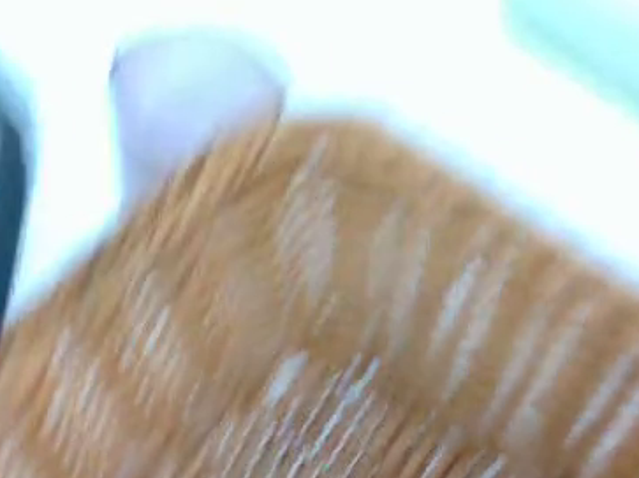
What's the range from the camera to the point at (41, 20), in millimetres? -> about 566 mm
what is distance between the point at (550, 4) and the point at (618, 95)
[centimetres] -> about 6.1 cm
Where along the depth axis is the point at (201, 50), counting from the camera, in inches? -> about 22.0 in
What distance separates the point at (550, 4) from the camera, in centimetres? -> about 57.5 cm
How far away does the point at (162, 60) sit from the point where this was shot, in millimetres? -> about 551 mm
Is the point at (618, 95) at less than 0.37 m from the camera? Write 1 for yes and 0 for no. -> 0
